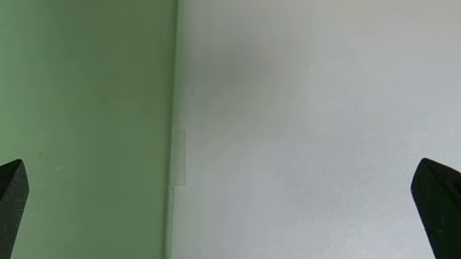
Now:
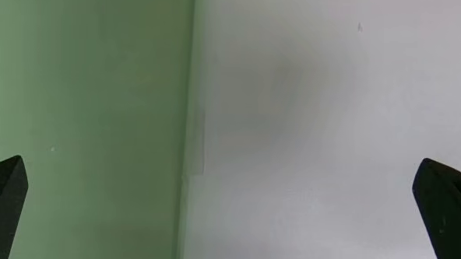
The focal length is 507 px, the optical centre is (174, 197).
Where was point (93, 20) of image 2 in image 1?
[92, 61]
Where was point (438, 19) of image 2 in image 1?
[366, 57]
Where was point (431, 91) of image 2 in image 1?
[365, 113]
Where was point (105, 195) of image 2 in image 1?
[103, 204]
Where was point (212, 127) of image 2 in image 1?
[192, 146]
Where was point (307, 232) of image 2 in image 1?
[272, 229]
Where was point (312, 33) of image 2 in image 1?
[269, 69]
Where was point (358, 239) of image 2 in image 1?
[313, 234]
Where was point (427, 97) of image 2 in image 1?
[362, 118]
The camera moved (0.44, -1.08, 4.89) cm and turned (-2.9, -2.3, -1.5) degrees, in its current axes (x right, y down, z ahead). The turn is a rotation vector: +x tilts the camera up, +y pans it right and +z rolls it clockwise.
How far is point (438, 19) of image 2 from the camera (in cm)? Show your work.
Same point in image 1: (366, 57)
Lens distortion: small
With the camera's turn undone = (366, 57) rotated by (2.9, 2.3, 1.5) degrees = (397, 32)
Disparity in x = 397 − 438 = -41 px
Pixels from centre = 397 − 174 = 223 px
Depth = (focal length × move right − pixels from centre × move ahead) ÷ disparity = (507 × 0.44 − 223 × 4.89) ÷ (-41) = (223.08 − 1090.47) ÷ (-41) = -867.39 ÷ (-41) = 21.2 cm
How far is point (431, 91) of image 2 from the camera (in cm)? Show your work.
Same point in image 1: (365, 113)
Lens distortion: small
With the camera's turn undone = (365, 113) rotated by (2.9, 2.3, 1.5) degrees = (393, 90)
Disparity in x = 393 − 431 = -38 px
Pixels from centre = 393 − 174 = 219 px
Depth = (focal length × move right − pixels from centre × move ahead) ÷ disparity = (507 × 0.44 − 219 × 4.89) ÷ (-38) = (223.08 − 1070.91) ÷ (-38) = -847.83 ÷ (-38) = 22.3 cm
